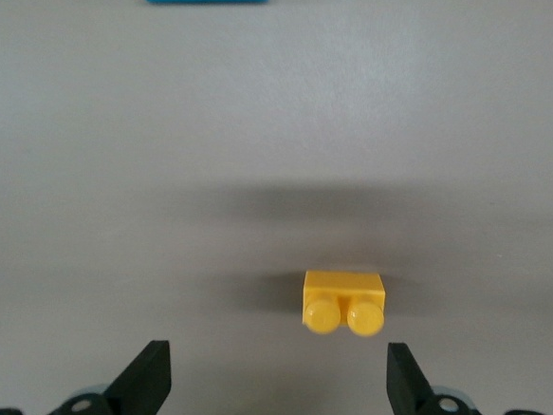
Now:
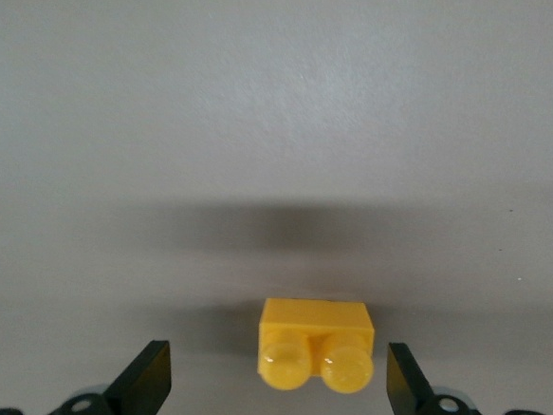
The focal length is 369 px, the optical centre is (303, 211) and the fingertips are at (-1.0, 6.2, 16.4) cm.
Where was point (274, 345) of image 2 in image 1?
[314, 302]
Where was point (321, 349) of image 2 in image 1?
[347, 305]
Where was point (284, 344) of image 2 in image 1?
[320, 301]
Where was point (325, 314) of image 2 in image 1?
[350, 281]
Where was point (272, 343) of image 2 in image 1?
[312, 301]
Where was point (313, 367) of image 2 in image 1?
[342, 318]
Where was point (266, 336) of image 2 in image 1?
[307, 296]
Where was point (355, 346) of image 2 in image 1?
[371, 303]
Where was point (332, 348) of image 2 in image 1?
[355, 304]
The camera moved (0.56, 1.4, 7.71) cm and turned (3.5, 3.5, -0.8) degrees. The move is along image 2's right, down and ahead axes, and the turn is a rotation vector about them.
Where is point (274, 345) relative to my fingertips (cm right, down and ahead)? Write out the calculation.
Same point in image 1: (314, 302)
Lens distortion: small
With the camera's turn undone = (314, 302) rotated by (-3.5, -3.5, 0.8) degrees = (290, 326)
Shift in y = 326 - 345 = -19 px
Pixels from centre = 326 - 211 = 115 px
Depth = (focal length * move down - pixels from centre * move ahead) / shift = (369 * 1.4 - 115 * 7.71) / (-19) = (516.6 - 886.65) / (-19) = -370.05 / (-19) = 19.5 cm
Right of the camera = (x - centre x) * depth / focal length = (274 - 303) * 19.5 / 369 = -1.5 cm
Down from the camera = (y - centre y) * depth / focal length = (345 - 211) * 19.5 / 369 = 7.1 cm
Offset = (right, down, depth) - fingertips = (-1.5, 7.1, 19.5) - (-1.0, 6.2, 16.4) = (-0.5, 0.9, 3.1) cm
Between the fingers? no
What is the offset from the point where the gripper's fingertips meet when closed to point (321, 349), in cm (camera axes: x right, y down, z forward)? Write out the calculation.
Same point in image 1: (347, 305)
Lens distortion: small
With the camera's turn undone = (347, 305) rotated by (-3.5, -3.5, 0.8) degrees = (323, 329)
Shift in y = 329 - 349 = -20 px
Pixels from centre = 329 - 211 = 118 px
Depth = (focal length * move down - pixels from centre * move ahead) / shift = (369 * 1.4 - 118 * 7.71) / (-20) = (516.6 - 909.78) / (-20) = -393.18 / (-20) = 19.7 cm
Right of the camera = (x - centre x) * depth / focal length = (321 - 303) * 19.7 / 369 = 1.0 cm
Down from the camera = (y - centre y) * depth / focal length = (349 - 211) * 19.7 / 369 = 7.4 cm
Offset = (right, down, depth) - fingertips = (1.0, 7.4, 19.7) - (-1.0, 6.2, 16.4) = (2.0, 1.2, 3.3) cm
Between the fingers? no
